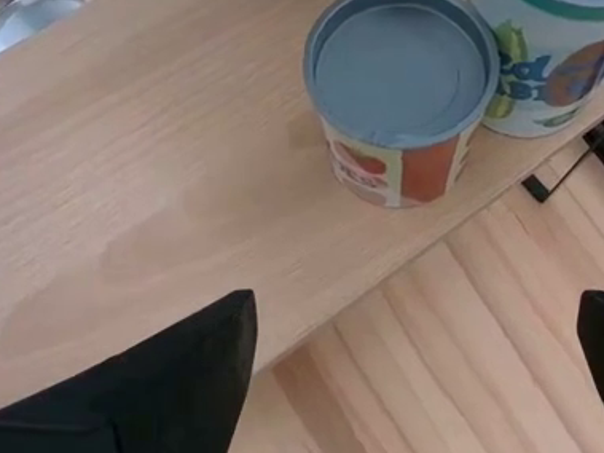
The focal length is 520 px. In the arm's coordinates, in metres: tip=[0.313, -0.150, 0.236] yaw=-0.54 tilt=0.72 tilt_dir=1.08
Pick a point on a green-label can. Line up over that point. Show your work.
Green-label can: pixel (572, 10)
Spot straight below the gripper: (407, 379)
Offset right in the picture ≈ 0.044 m
Offset up in the picture ≈ 0.087 m
Picture right, in the arm's axes = (cos(yaw), sin(yaw)) = (cos(-0.54), sin(-0.54)) = (0.858, -0.514)
Picture up, in the arm's axes = (-sin(yaw), cos(yaw)) = (0.514, 0.858)
Move = offset right * picture right + offset up * picture up = 0.044 * (0.858, -0.514) + 0.087 * (0.514, 0.858) = (0.082, 0.052) m
New position = tip + move = (0.313, -0.150) + (0.082, 0.052) = (0.395, -0.098) m
Distance to move = sqrt(0.082^2 + 0.052^2) = 0.097 m
Already lined up (within 0.02 m)? 0.097 >= 0.02, so no
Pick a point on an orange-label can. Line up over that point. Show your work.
Orange-label can: pixel (400, 91)
Spot straight below the gripper: (407, 379)
Offset right in the picture ≈ -0.005 m
Offset up in the picture ≈ 0.084 m
Picture right, in the arm's axes = (cos(yaw), sin(yaw)) = (cos(-0.54), sin(-0.54)) = (0.858, -0.514)
Picture up, in the arm's axes = (-sin(yaw), cos(yaw)) = (0.514, 0.858)
Move = offset right * picture right + offset up * picture up = -0.005 * (0.858, -0.514) + 0.084 * (0.514, 0.858) = (0.039, 0.075) m
New position = tip + move = (0.313, -0.150) + (0.039, 0.075) = (0.352, -0.075) m
Distance to move = sqrt(0.039^2 + 0.075^2) = 0.085 m
Already lined up (within 0.02 m)? 0.085 >= 0.02, so no
